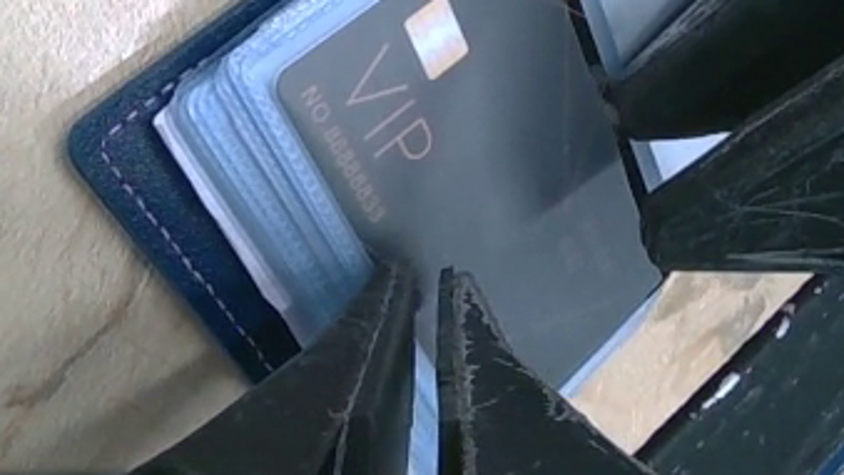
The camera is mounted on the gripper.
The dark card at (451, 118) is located 1.1in from the end effector's fingertips.
